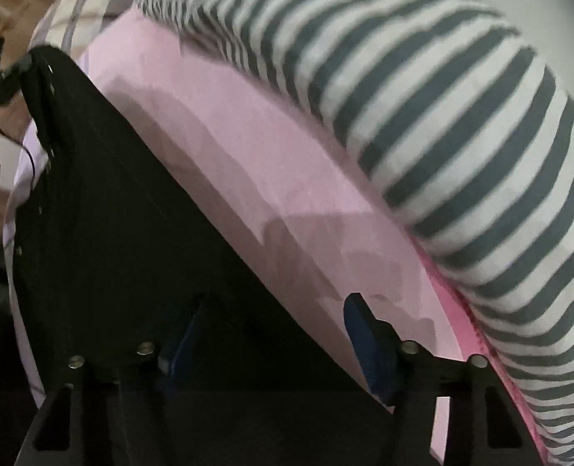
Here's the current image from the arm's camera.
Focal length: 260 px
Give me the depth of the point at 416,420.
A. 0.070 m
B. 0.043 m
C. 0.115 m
B

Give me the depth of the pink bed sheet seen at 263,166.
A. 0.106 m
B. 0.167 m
B

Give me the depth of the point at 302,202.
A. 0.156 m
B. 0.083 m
A

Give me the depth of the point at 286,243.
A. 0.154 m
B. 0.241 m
A

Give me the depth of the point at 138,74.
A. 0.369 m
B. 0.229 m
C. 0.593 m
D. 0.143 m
B

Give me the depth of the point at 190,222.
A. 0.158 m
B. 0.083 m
A

